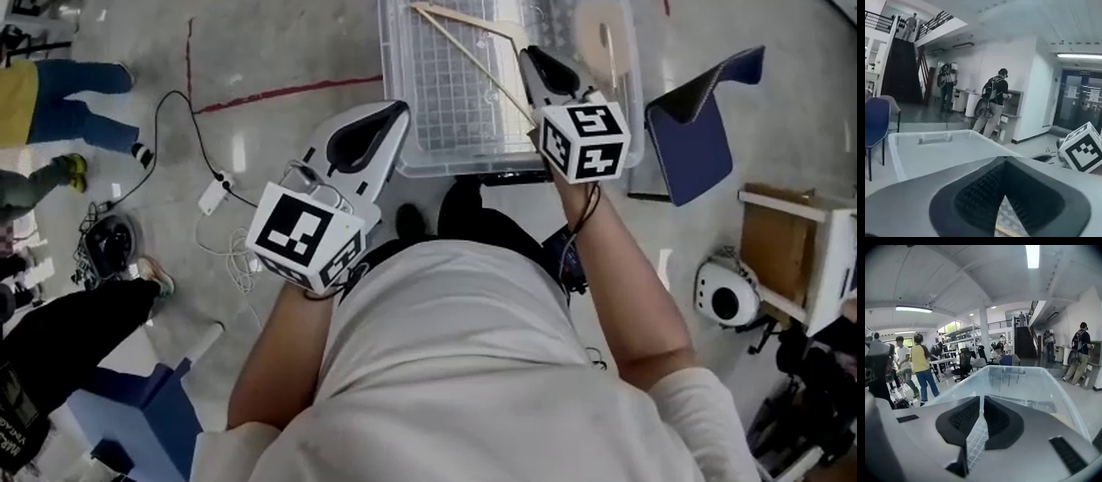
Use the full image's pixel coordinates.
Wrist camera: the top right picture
Seen from the camera, the spot at pixel x=1002, y=18 lies at a depth of 238 cm.
The camera sees the spot at pixel x=1083, y=131 at a depth of 19 cm.
The spot at pixel x=1002, y=18 and the spot at pixel x=994, y=66 are 144 cm apart.
Of the two, the spot at pixel x=927, y=72 and the spot at pixel x=977, y=133, the one nearest the camera is the spot at pixel x=977, y=133.
The depth at the spot at pixel x=1086, y=46 is 238 cm.
The spot at pixel x=917, y=94 is at a depth of 466 cm.
The photo places the spot at pixel x=994, y=66 at a depth of 365 cm.
